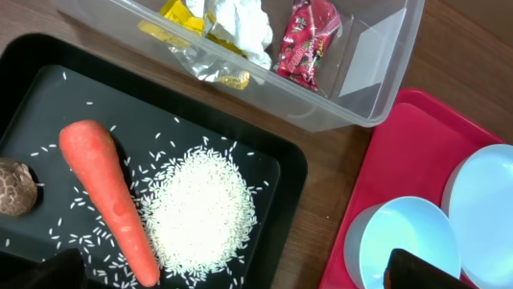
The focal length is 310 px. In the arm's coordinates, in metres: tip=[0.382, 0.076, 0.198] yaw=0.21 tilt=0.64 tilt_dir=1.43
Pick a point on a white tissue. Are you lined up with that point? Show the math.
White tissue: at (241, 27)
Spot straight below the gripper: (183, 219)
Offset right in the image ≈ 0.045 m
Offset up in the image ≈ 0.176 m
Image right, in the arm's axes = (cos(yaw), sin(yaw)) = (cos(0.21), sin(0.21)) = (0.978, 0.208)
Image up, in the arm's axes = (-sin(yaw), cos(yaw)) = (-0.208, 0.978)
Move = offset right · image right + offset up · image up = 0.045 · (0.978, 0.208) + 0.176 · (-0.208, 0.978) = (0.007, 0.181) m
Goal = tip + move = (0.382, 0.076) + (0.007, 0.181) = (0.389, 0.257) m
Distance to move = √(0.007² + 0.181²) = 0.181 m
Lined up (within 0.02 m)? 0.181 ≥ 0.02, so no
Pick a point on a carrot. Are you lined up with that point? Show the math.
Carrot: at (85, 139)
Spot straight below the gripper: (183, 219)
Offset right in the image ≈ -0.080 m
Offset up in the image ≈ 0.065 m
Image right, in the arm's axes = (cos(yaw), sin(yaw)) = (cos(0.21), sin(0.21)) = (0.978, 0.208)
Image up, in the arm's axes = (-sin(yaw), cos(yaw)) = (-0.208, 0.978)
Move = offset right · image right + offset up · image up = -0.080 · (0.978, 0.208) + 0.065 · (-0.208, 0.978) = (-0.092, 0.047) m
Goal = tip + move = (0.382, 0.076) + (-0.092, 0.047) = (0.290, 0.123) m
Distance to move = √((-0.092)² + 0.047²) = 0.103 m
Lined up (within 0.02 m)? 0.103 ≥ 0.02, so no
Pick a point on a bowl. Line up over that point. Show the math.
Bowl: at (403, 224)
Spot straight below the gripper: (183, 219)
Offset right in the image ≈ 0.243 m
Offset up in the image ≈ -0.008 m
Image right, in the arm's axes = (cos(yaw), sin(yaw)) = (cos(0.21), sin(0.21)) = (0.978, 0.208)
Image up, in the arm's axes = (-sin(yaw), cos(yaw)) = (-0.208, 0.978)
Move = offset right · image right + offset up · image up = 0.243 · (0.978, 0.208) + (-0.008) · (-0.208, 0.978) = (0.239, 0.043) m
Goal = tip + move = (0.382, 0.076) + (0.239, 0.043) = (0.621, 0.119) m
Distance to move = √(0.239² + 0.043²) = 0.243 m
Lined up before moving (within 0.02 m)? 0.243 ≥ 0.02, so no
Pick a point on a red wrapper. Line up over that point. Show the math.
Red wrapper: at (313, 25)
Spot straight below the gripper: (183, 219)
Offset right in the image ≈ 0.124 m
Offset up in the image ≈ 0.197 m
Image right, in the arm's axes = (cos(yaw), sin(yaw)) = (cos(0.21), sin(0.21)) = (0.978, 0.208)
Image up, in the arm's axes = (-sin(yaw), cos(yaw)) = (-0.208, 0.978)
Move = offset right · image right + offset up · image up = 0.124 · (0.978, 0.208) + 0.197 · (-0.208, 0.978) = (0.080, 0.218) m
Goal = tip + move = (0.382, 0.076) + (0.080, 0.218) = (0.462, 0.294) m
Distance to move = √(0.080² + 0.218²) = 0.232 m
Lined up before moving (within 0.02 m)? 0.232 ≥ 0.02, so no
